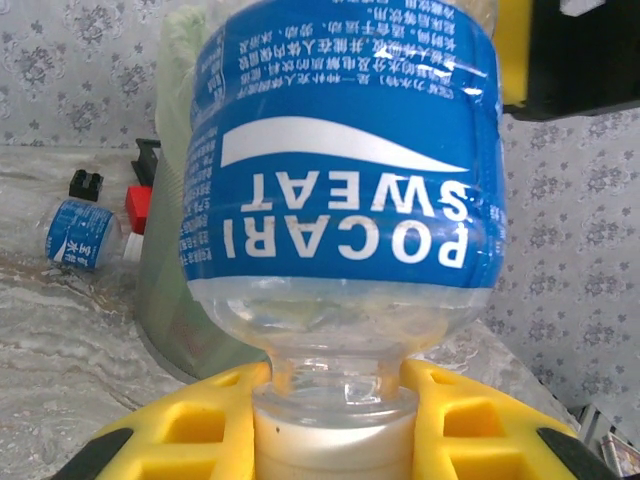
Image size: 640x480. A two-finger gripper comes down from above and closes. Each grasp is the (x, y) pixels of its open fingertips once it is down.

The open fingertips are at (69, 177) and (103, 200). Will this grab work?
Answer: Yes

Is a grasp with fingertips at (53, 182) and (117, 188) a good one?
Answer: Yes

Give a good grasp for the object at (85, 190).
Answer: [[62, 183], [109, 194]]

